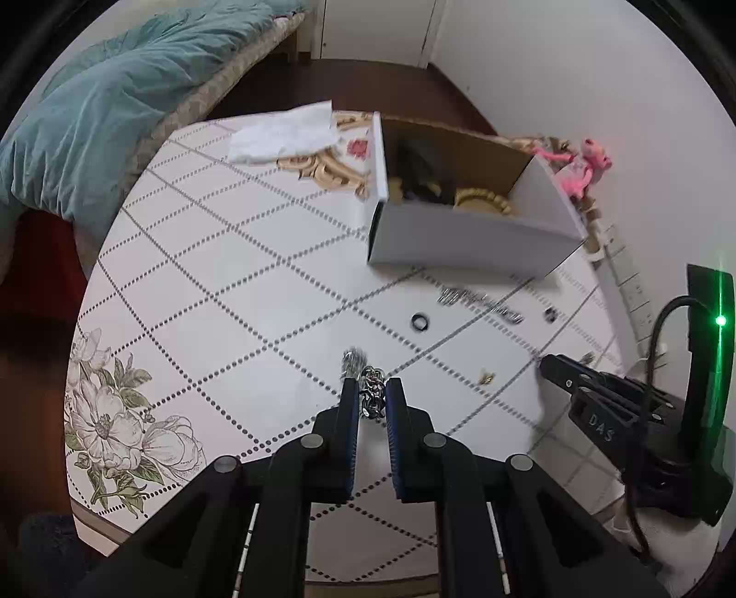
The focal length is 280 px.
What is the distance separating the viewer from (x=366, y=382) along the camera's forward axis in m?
0.131

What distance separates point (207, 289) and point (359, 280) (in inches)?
4.66

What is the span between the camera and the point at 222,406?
6.26 inches

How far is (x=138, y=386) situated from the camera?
150 millimetres

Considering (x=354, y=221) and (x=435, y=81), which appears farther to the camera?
(x=435, y=81)

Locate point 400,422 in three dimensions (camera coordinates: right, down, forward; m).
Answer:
(0.010, 0.037, 0.089)

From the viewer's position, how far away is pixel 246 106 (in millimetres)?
1050

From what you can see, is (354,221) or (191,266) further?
(354,221)

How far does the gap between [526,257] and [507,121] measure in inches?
50.11

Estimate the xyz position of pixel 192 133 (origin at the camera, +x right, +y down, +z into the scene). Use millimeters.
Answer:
(-247, -248, 273)

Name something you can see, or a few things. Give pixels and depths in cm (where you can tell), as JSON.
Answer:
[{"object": "teal duvet", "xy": [92, 120]}, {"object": "thick silver curb chain", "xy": [370, 394]}, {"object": "box", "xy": [465, 238], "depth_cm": 18.8}, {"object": "white cloth", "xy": [286, 132], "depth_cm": 27.1}]

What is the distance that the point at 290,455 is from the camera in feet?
0.237

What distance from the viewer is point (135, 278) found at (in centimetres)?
18.2

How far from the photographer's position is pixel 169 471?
13.2 centimetres

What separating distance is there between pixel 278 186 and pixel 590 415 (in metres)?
0.299

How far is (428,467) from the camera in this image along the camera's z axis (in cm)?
7.1

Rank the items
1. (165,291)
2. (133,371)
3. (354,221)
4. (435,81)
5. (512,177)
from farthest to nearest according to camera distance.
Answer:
(435,81) → (512,177) → (354,221) → (165,291) → (133,371)

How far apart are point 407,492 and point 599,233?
3.076ft
